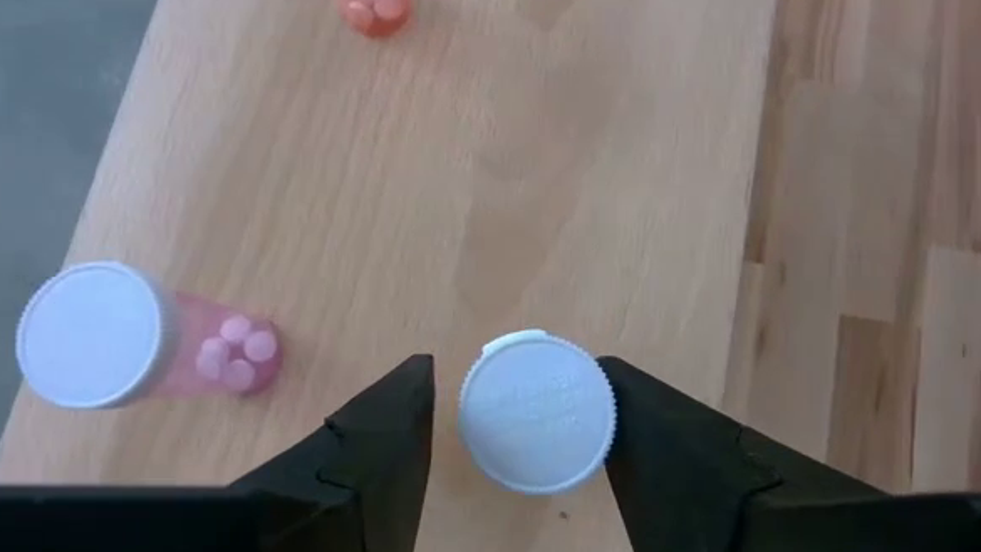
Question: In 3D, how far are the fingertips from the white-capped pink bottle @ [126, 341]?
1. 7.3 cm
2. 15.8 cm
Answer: 1. 7.3 cm

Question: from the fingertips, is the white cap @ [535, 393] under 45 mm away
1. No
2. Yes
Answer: 2. Yes

